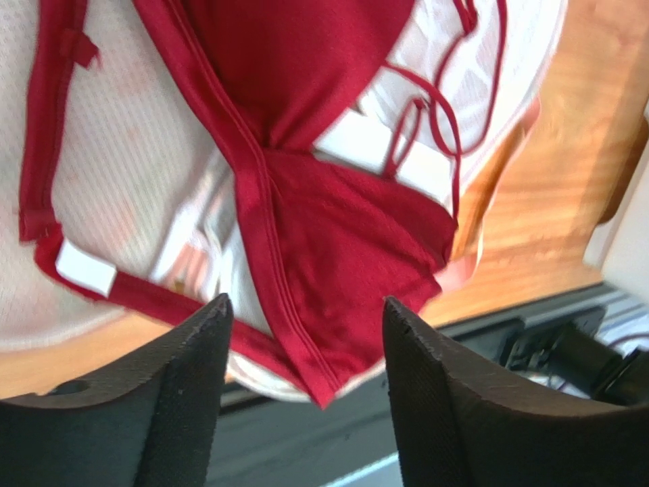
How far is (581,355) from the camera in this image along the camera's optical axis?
48.0cm

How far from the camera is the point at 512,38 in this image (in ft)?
0.88

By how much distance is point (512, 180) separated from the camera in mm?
356

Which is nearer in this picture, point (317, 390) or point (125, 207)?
point (125, 207)

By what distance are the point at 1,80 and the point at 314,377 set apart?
0.641 ft

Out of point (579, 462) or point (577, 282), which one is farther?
point (577, 282)

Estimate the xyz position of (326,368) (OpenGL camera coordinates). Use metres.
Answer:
(0.001, -0.070, -0.244)

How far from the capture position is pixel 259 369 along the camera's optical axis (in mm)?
244

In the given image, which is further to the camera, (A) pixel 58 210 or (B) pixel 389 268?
(B) pixel 389 268

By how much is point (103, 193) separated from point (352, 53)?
4.79 inches

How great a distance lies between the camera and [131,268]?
0.688 ft

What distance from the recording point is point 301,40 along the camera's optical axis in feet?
0.56

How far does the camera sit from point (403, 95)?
0.24 m

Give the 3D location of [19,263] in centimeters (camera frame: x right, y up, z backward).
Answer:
(-13.0, -0.9, -18.1)

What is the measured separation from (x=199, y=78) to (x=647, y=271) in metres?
0.45

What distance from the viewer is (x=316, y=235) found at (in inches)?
8.43

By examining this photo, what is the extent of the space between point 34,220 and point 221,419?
0.17m
